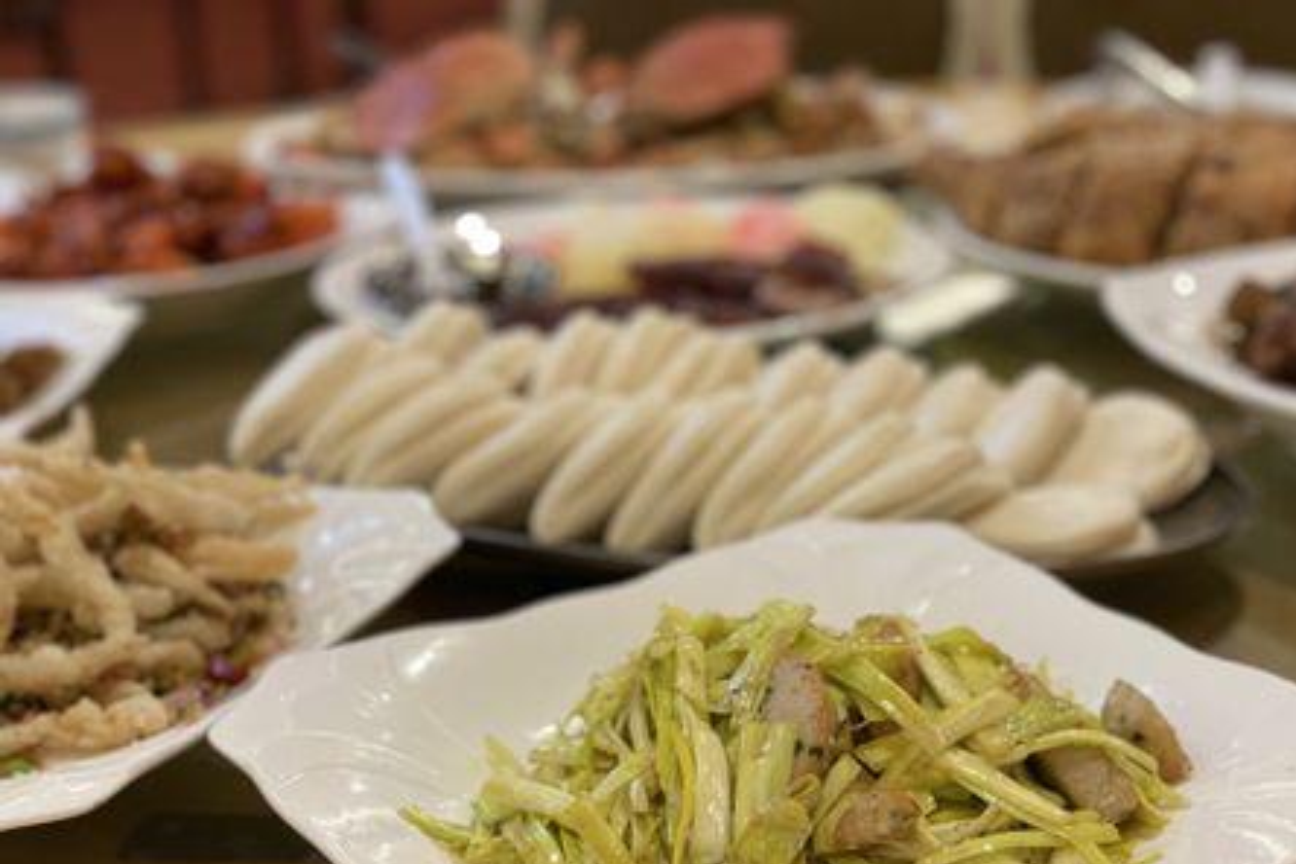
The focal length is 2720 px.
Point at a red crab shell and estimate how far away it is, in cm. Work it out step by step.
Location: (442, 91)
Endpoints: (357, 126), (526, 54)
Size in the image = √((526 - 357)² + (126 - 54)²) = 184 px
True size ≈ 10.4 cm
Distance = focal length × true size / size in the image = 2720 × 10.4 / 184 = 153.7 cm
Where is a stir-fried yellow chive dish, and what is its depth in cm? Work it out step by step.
Location: (821, 795)
Endpoints: (407, 812), (1183, 777)
Size in the image = √((1183 - 407)² + (812 - 777)²) = 777 px
True size ≈ 19.2 cm
Distance = focal length × true size / size in the image = 2720 × 19.2 / 777 = 67.2 cm
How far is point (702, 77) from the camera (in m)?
1.56
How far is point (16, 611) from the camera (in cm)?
76.0
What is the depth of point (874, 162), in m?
1.45
